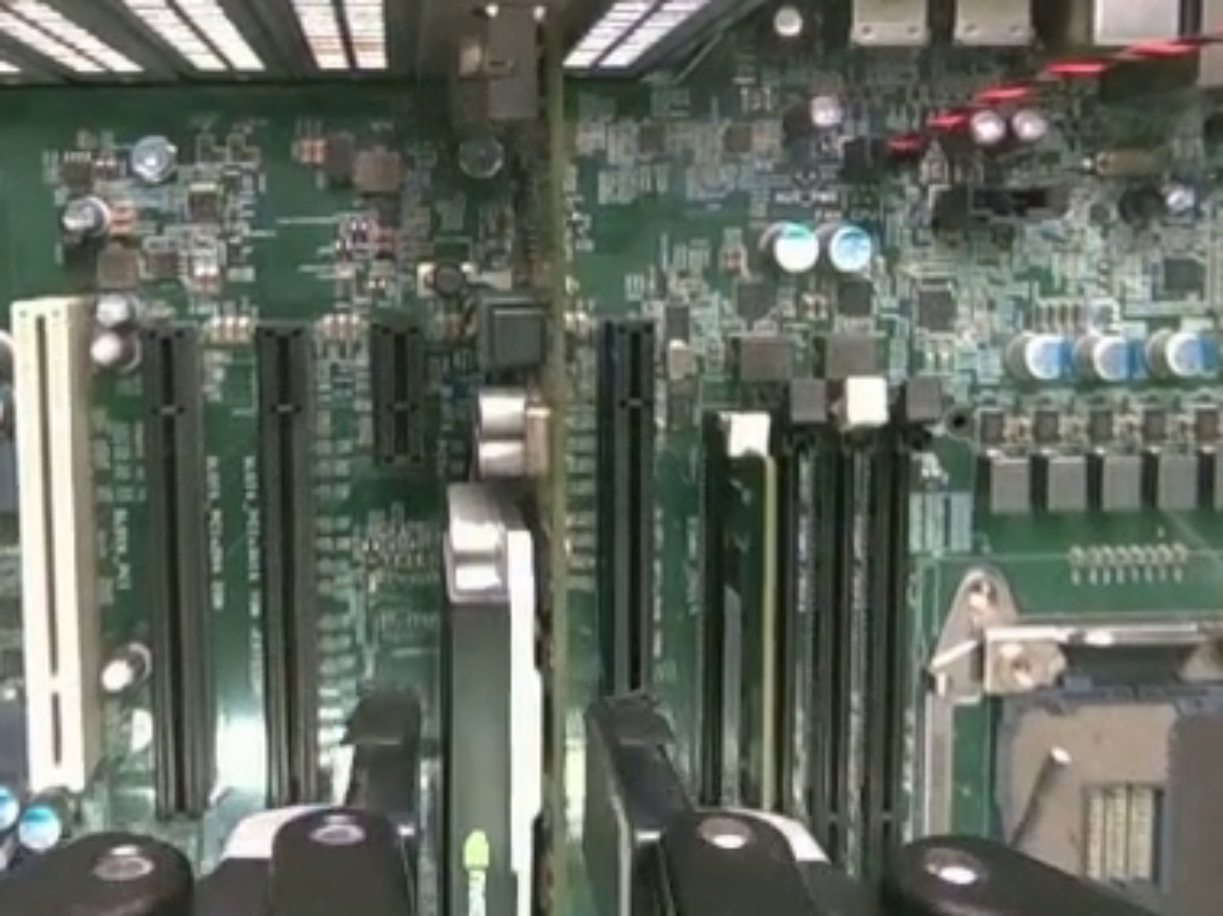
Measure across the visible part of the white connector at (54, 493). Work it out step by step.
Physical size ≈ 8.5 cm
Edge pixels: (51, 299), (61, 787)
Size in the image = √((61 - 51)² + (787 - 299)²) = 488 px
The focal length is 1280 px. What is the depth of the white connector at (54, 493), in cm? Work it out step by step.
Distance = focal length × physical size / size in the image = 1280 × 8.5 / 488 = 22.3 cm
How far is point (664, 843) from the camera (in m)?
0.109
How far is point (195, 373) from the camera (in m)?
0.229
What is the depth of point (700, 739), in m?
0.237
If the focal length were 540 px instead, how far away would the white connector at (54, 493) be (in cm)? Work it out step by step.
Distance = focal length × physical size / size in the image = 540 × 8.5 / 488 = 9.4 cm
